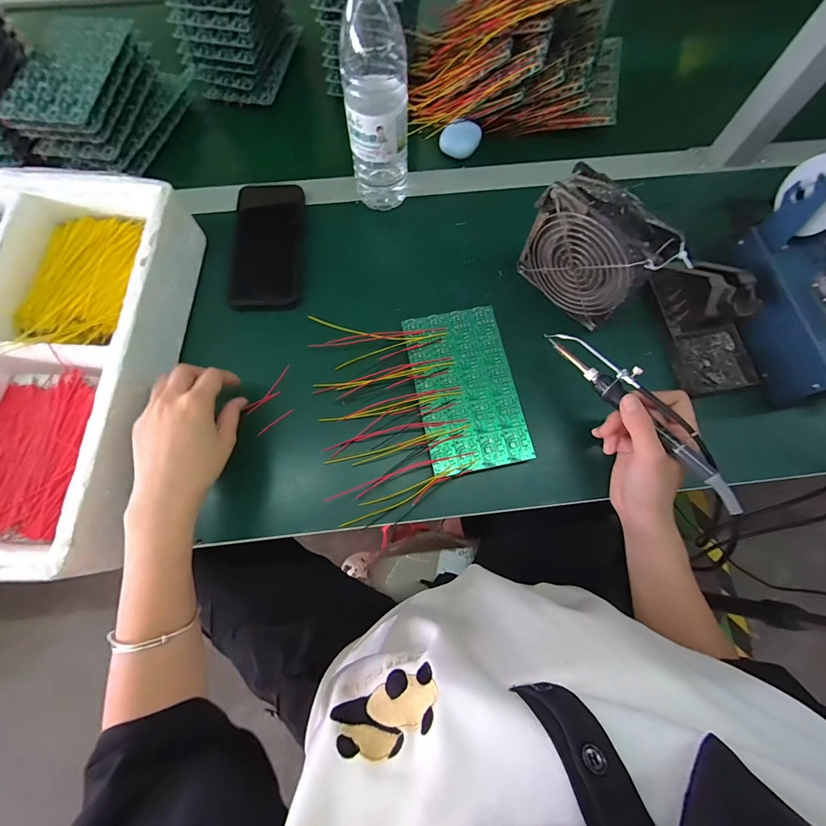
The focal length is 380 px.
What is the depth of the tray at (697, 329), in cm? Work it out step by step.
Edge pixels: (703, 261), (703, 396)
True size across the view: about 14.0 cm
Apparent size = 396 - 261 = 135 px
Depth = focal length * true size / apparent size = 380 * 14.0 / 135 = 39.4 cm
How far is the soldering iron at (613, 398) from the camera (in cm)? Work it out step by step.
Edge pixels: (546, 335), (742, 511)
True size across the view: about 23.0 cm
Apparent size = sqrt((742 - 546)^2 + (511 - 335)^2) = 263 px
Depth = focal length * true size / apparent size = 380 * 23.0 / 263 = 33.2 cm
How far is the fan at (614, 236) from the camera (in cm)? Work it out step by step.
Edge pixels: (574, 166), (690, 264)
True size across the view: about 15.3 cm
Apparent size = sqrt((690 - 574)^2 + (264 - 166)^2) = 152 px
Depth = focal length * true size / apparent size = 380 * 15.3 / 152 = 38.2 cm
